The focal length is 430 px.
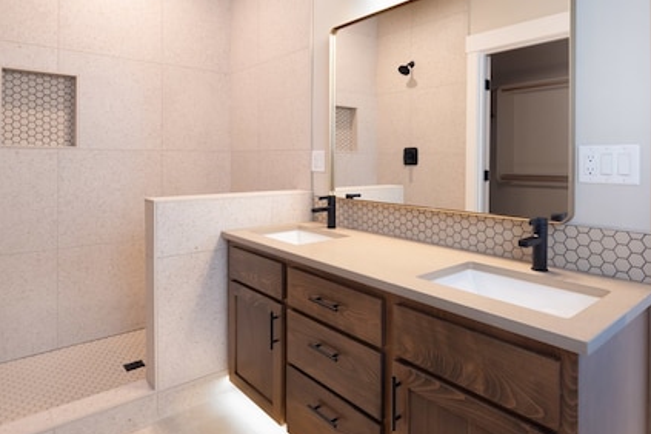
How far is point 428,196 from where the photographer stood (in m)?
1.76

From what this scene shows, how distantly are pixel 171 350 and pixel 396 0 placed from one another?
1.92 meters

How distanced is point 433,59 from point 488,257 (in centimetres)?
82

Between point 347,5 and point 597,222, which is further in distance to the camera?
point 347,5

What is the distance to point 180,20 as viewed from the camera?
280 centimetres

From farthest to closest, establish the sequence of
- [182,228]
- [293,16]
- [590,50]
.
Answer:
[293,16] > [182,228] > [590,50]

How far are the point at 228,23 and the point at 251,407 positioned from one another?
97.5 inches

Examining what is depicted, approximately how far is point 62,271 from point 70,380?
2.09 ft

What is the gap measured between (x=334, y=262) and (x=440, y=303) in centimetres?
46

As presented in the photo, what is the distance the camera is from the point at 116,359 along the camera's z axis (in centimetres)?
251

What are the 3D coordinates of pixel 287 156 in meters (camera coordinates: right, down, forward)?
(-0.23, -0.37, 2.56)

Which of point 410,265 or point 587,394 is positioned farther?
point 410,265

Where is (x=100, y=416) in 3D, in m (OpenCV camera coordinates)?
(-0.97, 0.85, 1.97)

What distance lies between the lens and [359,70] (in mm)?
2056

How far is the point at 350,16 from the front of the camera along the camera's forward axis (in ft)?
6.81

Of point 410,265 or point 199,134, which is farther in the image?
point 199,134

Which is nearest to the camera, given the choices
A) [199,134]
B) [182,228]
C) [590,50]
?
[590,50]

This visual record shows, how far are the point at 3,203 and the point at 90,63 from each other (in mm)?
906

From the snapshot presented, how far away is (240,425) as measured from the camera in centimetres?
208

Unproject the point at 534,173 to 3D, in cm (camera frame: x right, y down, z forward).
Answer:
(71, -15, 141)

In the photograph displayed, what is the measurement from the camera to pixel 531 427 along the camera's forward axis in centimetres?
95

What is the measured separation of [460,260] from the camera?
4.89 ft

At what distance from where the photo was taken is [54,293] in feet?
8.40
